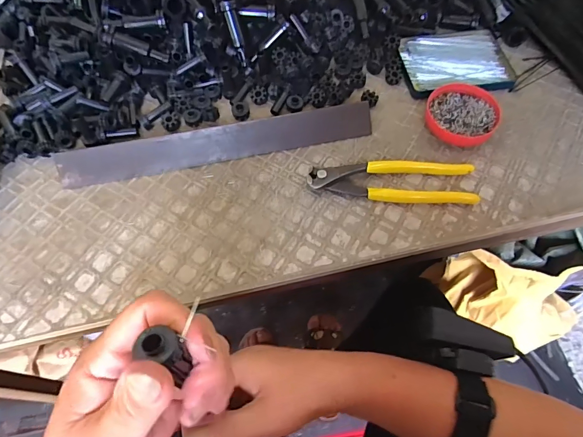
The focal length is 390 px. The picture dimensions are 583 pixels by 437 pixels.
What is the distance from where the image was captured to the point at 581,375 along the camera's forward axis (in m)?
0.969

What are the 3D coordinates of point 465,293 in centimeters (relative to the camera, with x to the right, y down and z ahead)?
(38.7, 16.6, 83.6)

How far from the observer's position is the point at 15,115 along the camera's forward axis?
443 millimetres

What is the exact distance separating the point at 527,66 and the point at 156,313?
52.2cm

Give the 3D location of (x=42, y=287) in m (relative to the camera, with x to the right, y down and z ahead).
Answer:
(-0.215, 0.060, 0.356)

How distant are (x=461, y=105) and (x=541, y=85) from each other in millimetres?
124

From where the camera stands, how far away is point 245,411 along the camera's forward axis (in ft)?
0.838

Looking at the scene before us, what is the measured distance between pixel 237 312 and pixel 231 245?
806 mm

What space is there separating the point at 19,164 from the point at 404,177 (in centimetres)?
39.7

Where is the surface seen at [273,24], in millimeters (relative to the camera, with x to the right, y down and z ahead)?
(-20, -224, 452)

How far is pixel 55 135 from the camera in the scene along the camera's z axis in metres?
0.426

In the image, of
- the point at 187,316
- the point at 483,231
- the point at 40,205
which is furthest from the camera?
the point at 40,205

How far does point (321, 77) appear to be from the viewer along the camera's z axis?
0.459 metres

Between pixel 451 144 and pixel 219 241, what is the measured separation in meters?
0.263

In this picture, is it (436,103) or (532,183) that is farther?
(436,103)

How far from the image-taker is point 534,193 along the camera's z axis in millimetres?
378

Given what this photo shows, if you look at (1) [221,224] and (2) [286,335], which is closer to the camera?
(1) [221,224]

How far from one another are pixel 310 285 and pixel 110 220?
2.625ft

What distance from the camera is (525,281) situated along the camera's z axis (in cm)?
65.9

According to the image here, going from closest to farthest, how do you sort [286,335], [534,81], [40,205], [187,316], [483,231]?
[187,316], [483,231], [40,205], [534,81], [286,335]

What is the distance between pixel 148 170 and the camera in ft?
1.346

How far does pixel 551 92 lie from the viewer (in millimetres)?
457

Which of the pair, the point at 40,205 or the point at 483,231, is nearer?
the point at 483,231
